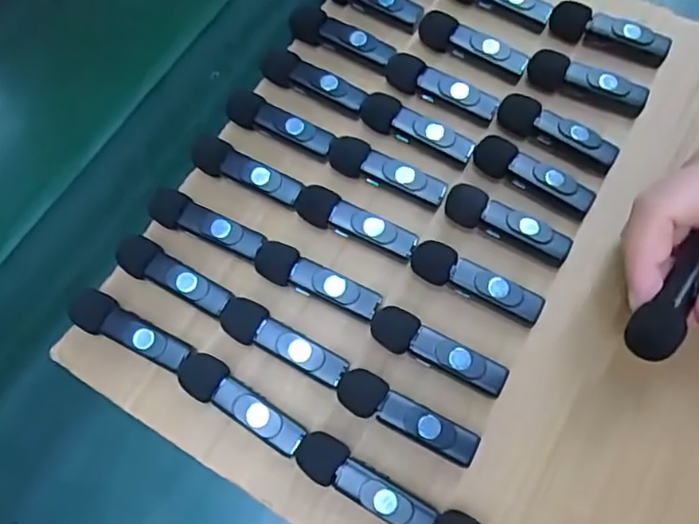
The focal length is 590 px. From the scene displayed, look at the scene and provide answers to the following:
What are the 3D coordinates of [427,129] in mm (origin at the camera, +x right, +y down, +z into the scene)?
(41, -71, 316)

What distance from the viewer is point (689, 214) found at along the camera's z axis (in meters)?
0.230

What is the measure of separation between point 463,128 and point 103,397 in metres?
0.234

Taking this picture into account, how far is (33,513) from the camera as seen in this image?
26.9cm

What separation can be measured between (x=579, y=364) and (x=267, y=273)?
0.157 m

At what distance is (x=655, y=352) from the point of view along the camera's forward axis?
9.11 inches

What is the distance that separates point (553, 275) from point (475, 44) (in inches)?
5.46

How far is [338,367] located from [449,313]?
0.202ft

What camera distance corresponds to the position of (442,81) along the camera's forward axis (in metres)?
0.323

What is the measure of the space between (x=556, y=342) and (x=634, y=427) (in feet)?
0.173

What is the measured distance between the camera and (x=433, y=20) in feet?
1.121

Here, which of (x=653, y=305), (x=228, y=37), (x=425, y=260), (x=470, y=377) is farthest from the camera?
(x=228, y=37)

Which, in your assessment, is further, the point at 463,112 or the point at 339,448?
the point at 463,112

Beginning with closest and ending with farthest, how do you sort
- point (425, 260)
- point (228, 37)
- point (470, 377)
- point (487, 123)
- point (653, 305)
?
point (653, 305) < point (470, 377) < point (425, 260) < point (487, 123) < point (228, 37)

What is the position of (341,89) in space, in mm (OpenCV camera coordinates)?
(-4, -95, 327)

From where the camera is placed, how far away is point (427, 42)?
0.346m

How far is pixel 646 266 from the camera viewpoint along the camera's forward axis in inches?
9.39

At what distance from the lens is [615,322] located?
288mm

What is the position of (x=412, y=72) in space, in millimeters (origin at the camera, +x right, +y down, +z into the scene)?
(35, -106, 331)

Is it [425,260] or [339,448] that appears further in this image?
[425,260]

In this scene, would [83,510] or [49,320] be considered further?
[49,320]

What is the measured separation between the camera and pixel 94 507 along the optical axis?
0.883ft

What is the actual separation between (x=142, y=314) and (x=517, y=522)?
20.0 cm
